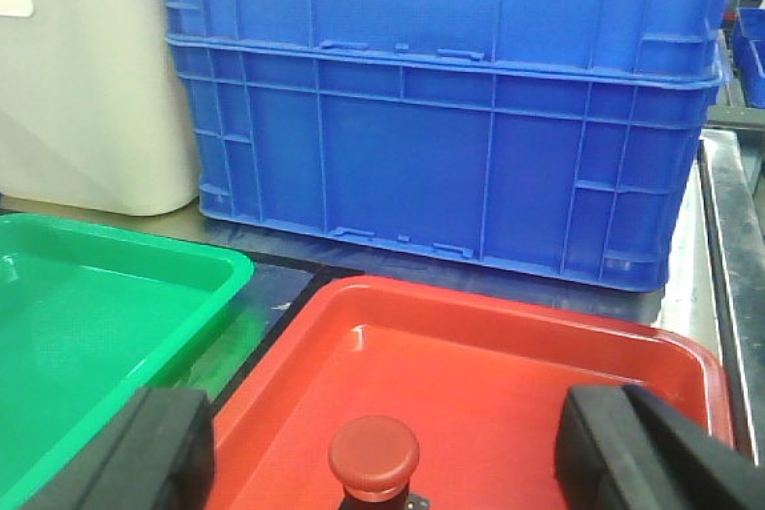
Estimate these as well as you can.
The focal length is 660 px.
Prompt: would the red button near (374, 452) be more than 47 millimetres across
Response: nope

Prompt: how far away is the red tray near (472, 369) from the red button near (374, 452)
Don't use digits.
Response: one hundred sixty-eight millimetres

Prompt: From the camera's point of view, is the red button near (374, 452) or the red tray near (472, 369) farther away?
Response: the red tray

